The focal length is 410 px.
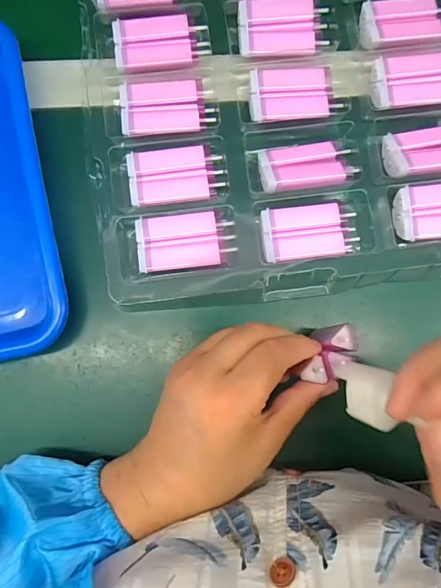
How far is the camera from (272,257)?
295 millimetres

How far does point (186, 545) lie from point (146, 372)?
0.402 feet

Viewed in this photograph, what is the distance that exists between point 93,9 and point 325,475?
0.369 meters

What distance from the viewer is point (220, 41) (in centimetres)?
30.9

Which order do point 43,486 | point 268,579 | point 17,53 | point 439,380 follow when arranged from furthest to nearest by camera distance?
point 17,53 > point 43,486 > point 268,579 > point 439,380

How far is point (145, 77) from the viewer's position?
1.022 feet

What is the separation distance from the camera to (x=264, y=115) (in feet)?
1.010

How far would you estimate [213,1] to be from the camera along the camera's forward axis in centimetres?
31.3

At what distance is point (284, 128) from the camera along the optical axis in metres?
0.320

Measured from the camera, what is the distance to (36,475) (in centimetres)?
26.0

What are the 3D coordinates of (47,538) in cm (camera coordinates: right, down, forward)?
(-9.1, 12.9, 21.7)

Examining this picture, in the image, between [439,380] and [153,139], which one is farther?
[153,139]

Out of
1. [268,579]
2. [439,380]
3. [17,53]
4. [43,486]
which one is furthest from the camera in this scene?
[17,53]

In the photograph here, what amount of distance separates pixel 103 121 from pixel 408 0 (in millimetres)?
259

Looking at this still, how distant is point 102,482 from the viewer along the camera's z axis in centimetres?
25.1

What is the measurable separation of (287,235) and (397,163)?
9.9cm

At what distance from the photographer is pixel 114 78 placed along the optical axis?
30.6 centimetres

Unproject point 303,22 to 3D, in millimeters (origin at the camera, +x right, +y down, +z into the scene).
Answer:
(65, -211, 319)

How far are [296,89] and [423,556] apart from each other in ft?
0.999

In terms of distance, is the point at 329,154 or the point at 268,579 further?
the point at 329,154

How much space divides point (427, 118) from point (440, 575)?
311mm

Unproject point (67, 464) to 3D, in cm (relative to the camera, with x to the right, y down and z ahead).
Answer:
(-9.8, 10.9, 26.4)

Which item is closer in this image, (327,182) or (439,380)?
(439,380)
